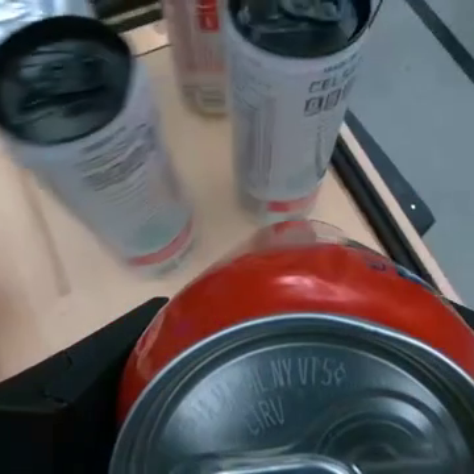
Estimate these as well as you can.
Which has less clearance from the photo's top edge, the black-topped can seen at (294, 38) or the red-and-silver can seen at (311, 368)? the black-topped can
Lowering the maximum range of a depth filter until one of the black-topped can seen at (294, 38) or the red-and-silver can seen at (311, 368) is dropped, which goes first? the black-topped can
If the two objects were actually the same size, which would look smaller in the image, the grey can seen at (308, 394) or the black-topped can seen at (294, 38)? the black-topped can
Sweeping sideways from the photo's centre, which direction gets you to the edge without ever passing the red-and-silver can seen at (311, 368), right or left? left
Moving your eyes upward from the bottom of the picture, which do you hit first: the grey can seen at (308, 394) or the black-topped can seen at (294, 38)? the grey can
